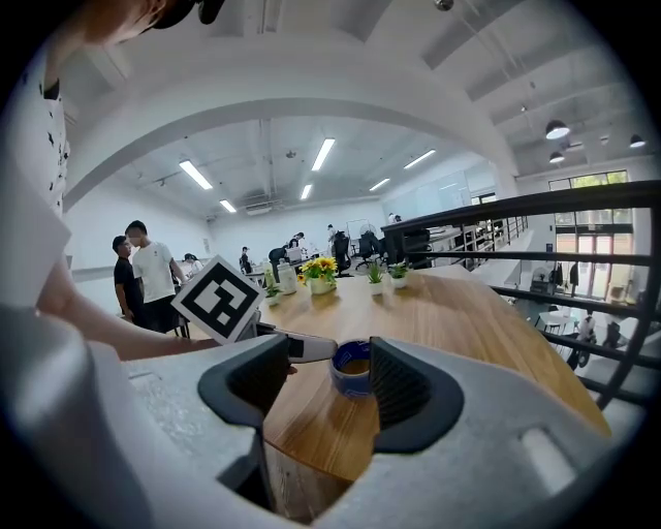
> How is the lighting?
The room is brightly lit by ceiling lights and daylight from windows.
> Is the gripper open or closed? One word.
Open
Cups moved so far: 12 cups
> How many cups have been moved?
12 cups have been moved so far.
> I'm checking: the point at [353, 369] further than 5 inches from the camera?
Yes.
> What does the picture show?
A fisheye view past a gripper's jaws shows a blue cup and potted plants on a wooden table, with people in a bright white office behind.
> For the log: distance between the point at [202, 337] and the point at [353, 369], in inches? No need to be exact. Leave out the unit.
22
